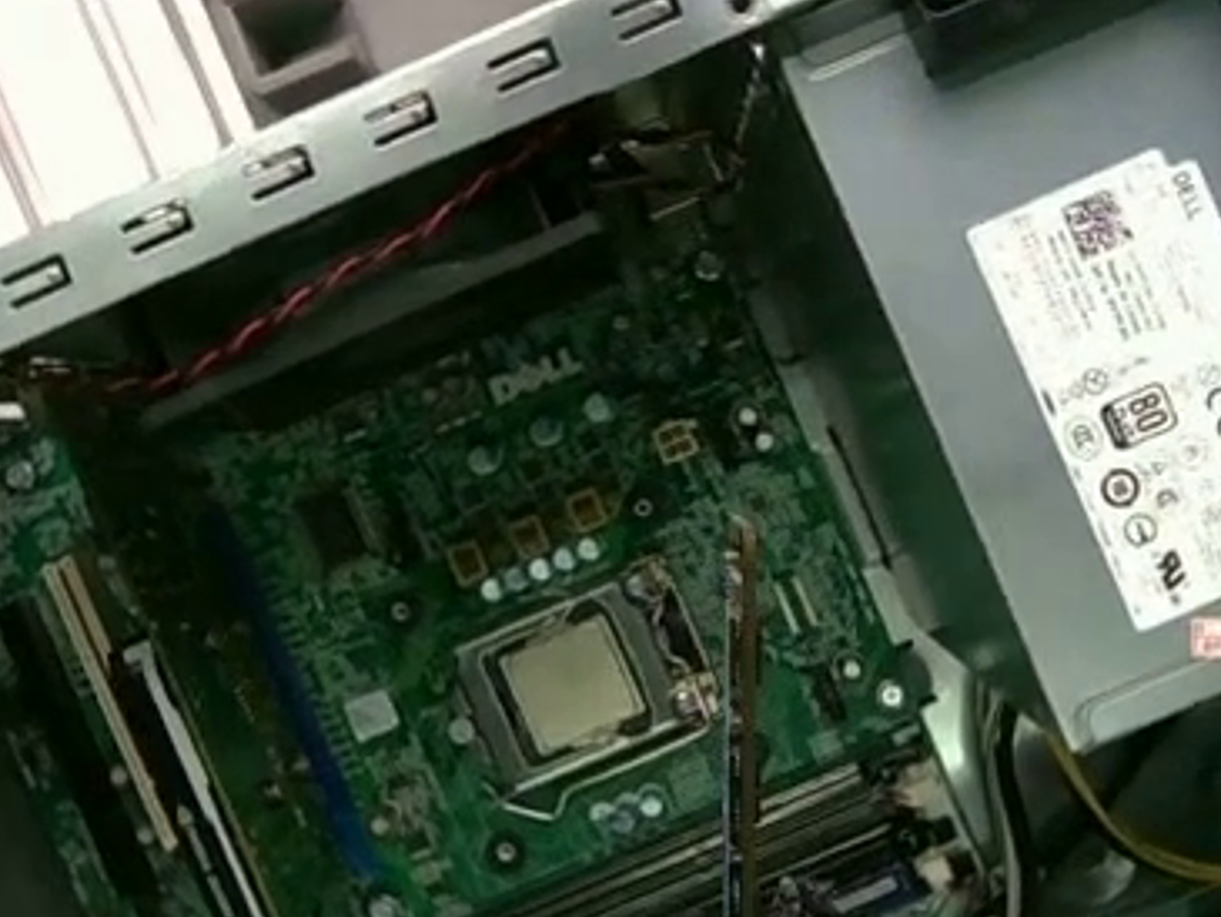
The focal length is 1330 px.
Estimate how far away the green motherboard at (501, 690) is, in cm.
38.0
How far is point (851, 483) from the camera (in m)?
0.379
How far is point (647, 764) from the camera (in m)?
0.378
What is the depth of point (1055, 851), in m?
0.387
